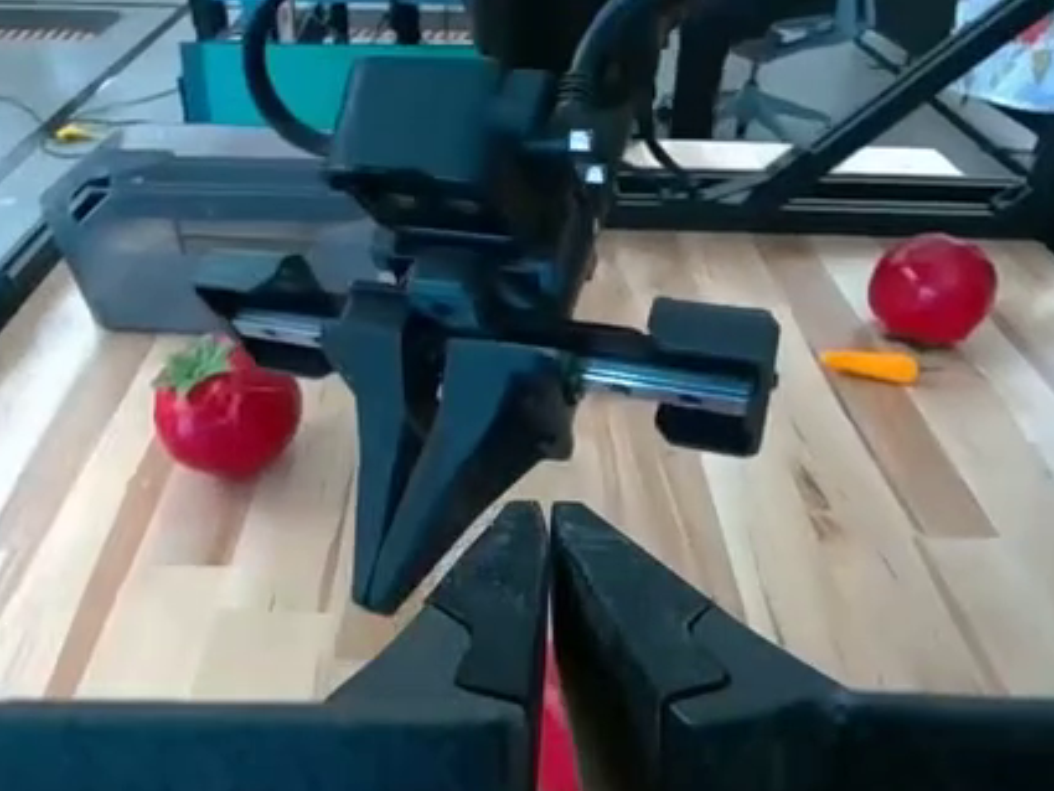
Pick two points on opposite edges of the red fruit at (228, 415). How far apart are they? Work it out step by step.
Actual span ≈ 6.4 cm
Edge pixels: (162, 374), (282, 449)
Span in pixels = √((282 - 162)² + (449 - 374)²) = 142 px
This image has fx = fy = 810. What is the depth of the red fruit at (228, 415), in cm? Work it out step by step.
Distance = focal length · actual span / span in pixels = 810 · 6.4 / 142 = 36.5 cm
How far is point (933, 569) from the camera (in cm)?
35.8
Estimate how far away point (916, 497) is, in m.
0.393
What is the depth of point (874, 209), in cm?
60.5
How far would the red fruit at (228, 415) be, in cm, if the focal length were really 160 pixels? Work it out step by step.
Distance = focal length · actual span / span in pixels = 160 · 6.4 / 142 = 7.2 cm
